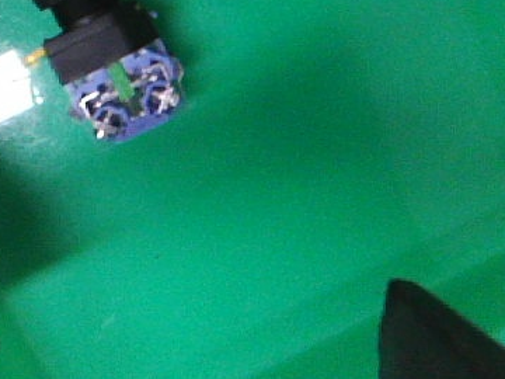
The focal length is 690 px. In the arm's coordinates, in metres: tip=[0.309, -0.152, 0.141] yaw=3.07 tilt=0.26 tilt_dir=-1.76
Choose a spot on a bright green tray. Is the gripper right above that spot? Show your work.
Bright green tray: pixel (394, 18)
Spot straight below the gripper: (178, 207)
Offset right in the image ~ 0.078 m
Offset up in the image ~ 0.065 m
Image right, in the arm's axes = (cos(yaw), sin(yaw)) = (cos(3.07), sin(3.07)) = (-0.997, 0.072)
Image up, in the arm's axes = (-sin(yaw), cos(yaw)) = (-0.072, -0.997)
Move = offset right * image right + offset up * image up = 0.078 * (-0.997, 0.072) + 0.065 * (-0.072, -0.997) = (-0.082, -0.059) m
Target = tip + move = (0.309, -0.152) + (-0.082, -0.059) = (0.227, -0.211) m
Distance to move = sqrt((-0.082)**2 + (-0.059)**2) = 0.101 m
Lined up (within 0.02 m)? 0.101 >= 0.02, so no
